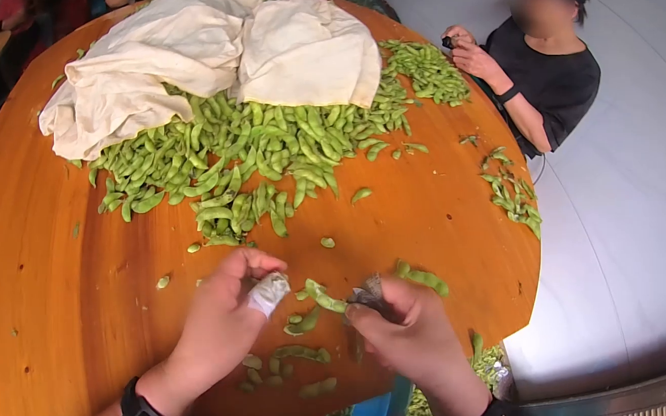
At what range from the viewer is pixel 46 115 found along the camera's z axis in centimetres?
36.7

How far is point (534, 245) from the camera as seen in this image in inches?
17.59

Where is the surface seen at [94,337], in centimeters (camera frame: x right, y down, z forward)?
(-25.7, 13.1, 24.2)

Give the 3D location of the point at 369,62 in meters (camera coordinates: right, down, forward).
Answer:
(0.054, -0.213, 0.419)

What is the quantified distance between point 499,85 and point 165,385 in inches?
35.41

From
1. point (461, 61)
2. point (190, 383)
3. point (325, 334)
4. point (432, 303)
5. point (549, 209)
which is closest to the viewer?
point (190, 383)

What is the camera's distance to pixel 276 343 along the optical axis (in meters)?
0.292

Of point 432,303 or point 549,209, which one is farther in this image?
point 549,209

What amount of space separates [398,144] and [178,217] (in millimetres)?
340

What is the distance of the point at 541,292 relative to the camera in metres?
0.974

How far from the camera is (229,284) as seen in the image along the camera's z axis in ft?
0.763

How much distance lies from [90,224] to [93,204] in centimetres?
3.1

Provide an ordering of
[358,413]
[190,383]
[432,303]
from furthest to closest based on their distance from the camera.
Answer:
[358,413] > [432,303] > [190,383]

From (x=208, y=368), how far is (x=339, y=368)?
5.59 inches

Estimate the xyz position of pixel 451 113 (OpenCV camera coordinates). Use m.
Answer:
(0.241, -0.196, 0.586)

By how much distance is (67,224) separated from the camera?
0.985 ft

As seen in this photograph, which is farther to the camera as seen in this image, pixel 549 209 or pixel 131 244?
pixel 549 209

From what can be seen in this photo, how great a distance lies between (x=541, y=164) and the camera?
3.093 feet

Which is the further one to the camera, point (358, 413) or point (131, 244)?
point (358, 413)

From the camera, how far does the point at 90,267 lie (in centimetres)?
28.2

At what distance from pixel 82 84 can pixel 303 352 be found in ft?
1.502

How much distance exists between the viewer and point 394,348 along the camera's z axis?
0.710 feet

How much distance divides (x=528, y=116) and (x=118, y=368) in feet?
3.193
